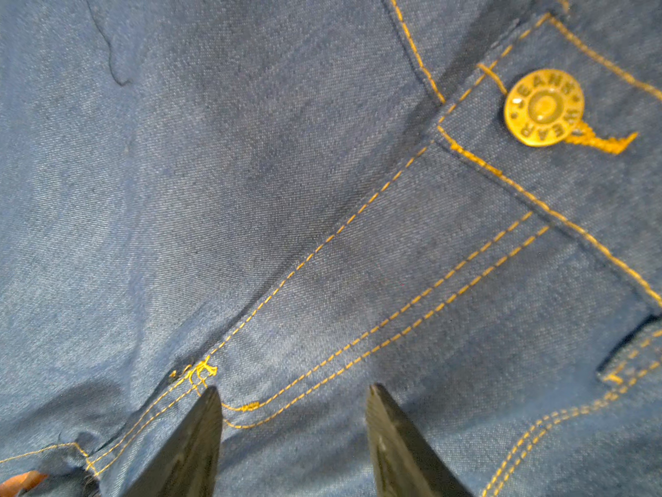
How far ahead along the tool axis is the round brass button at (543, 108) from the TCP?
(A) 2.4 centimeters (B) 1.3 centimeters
(A) 2.4 centimeters
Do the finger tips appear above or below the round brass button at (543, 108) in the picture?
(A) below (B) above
(A) below
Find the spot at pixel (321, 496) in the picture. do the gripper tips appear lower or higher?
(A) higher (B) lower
(A) higher
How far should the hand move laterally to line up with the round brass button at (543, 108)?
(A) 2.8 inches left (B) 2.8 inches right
(B) 2.8 inches right
